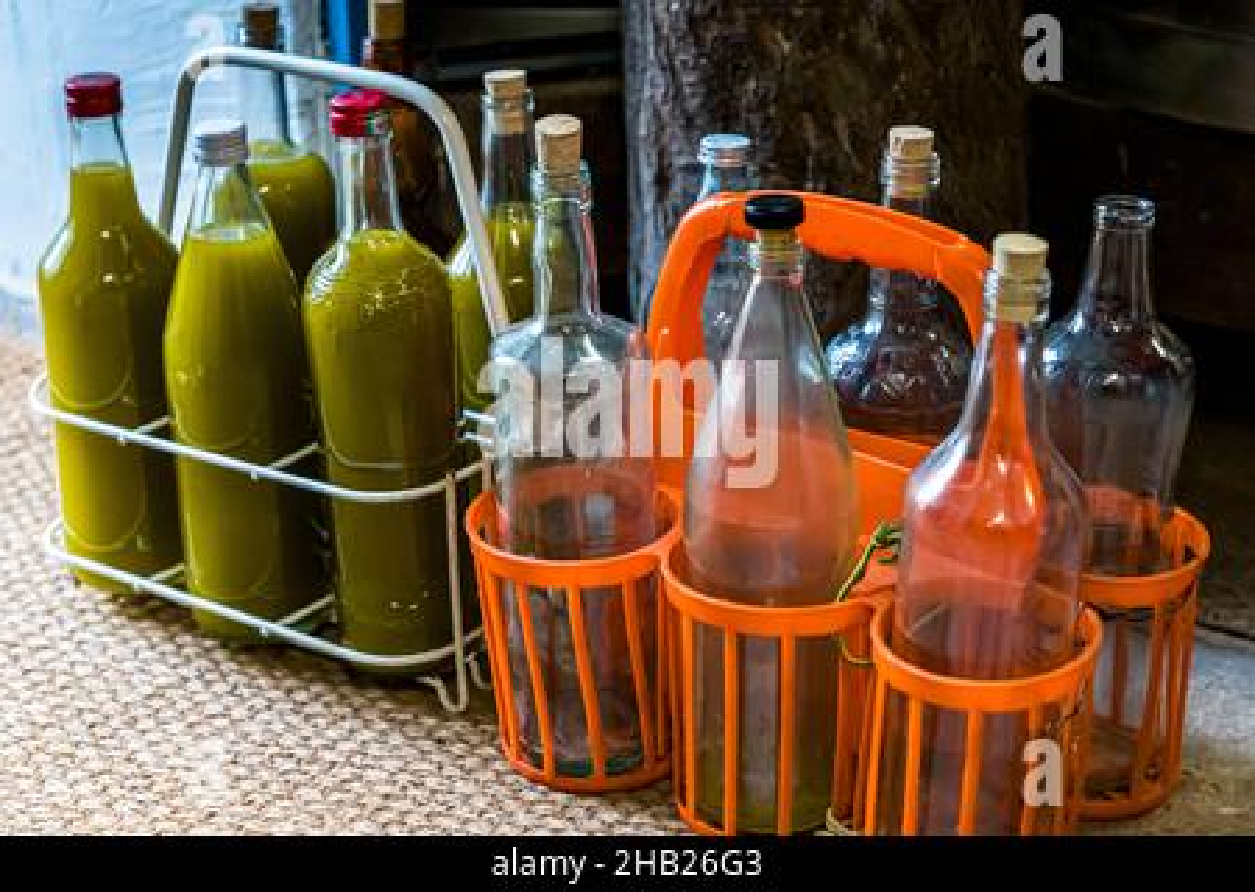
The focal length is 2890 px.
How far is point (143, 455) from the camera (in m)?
1.63
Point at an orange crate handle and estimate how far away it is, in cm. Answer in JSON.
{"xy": [821, 238], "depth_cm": 141.1}
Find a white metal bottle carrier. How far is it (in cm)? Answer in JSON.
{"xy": [280, 466], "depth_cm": 156.6}
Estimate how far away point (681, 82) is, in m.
1.69
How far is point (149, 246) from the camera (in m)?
1.59
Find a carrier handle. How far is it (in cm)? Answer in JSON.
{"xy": [358, 82], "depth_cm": 149.7}
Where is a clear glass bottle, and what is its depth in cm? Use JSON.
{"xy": [570, 472], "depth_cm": 144.7}
